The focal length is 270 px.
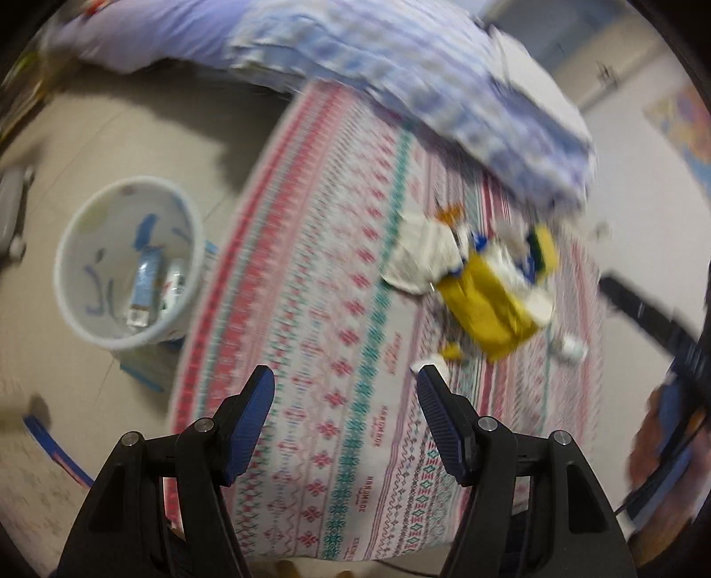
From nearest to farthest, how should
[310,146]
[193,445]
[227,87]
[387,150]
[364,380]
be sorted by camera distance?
1. [193,445]
2. [364,380]
3. [310,146]
4. [387,150]
5. [227,87]

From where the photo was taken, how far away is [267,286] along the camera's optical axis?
236mm

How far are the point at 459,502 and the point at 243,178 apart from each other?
76.9cm

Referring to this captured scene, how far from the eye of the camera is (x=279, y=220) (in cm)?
25.5

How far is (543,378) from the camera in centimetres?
33.6

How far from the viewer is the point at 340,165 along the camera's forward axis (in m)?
0.300

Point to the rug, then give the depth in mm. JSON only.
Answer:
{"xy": [337, 275], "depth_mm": 262}

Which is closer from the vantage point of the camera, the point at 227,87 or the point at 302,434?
the point at 302,434

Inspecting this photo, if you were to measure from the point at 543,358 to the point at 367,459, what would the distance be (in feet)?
1.049

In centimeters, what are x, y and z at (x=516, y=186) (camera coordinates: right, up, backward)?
(29.7, 20.0, -38.5)

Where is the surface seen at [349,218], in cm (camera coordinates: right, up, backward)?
(0.2, 8.7, -28.4)

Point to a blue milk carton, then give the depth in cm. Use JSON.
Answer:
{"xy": [145, 284], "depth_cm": 30.9}

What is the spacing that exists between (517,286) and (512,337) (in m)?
0.059

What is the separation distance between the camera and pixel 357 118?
0.334m

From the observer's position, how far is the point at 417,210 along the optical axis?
32.2 centimetres

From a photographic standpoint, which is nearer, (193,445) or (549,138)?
(193,445)

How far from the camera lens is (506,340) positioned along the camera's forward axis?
0.259 metres

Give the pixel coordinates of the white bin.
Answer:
[67, 284]

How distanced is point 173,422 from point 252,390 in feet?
0.511

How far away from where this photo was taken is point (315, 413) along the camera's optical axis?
0.221m
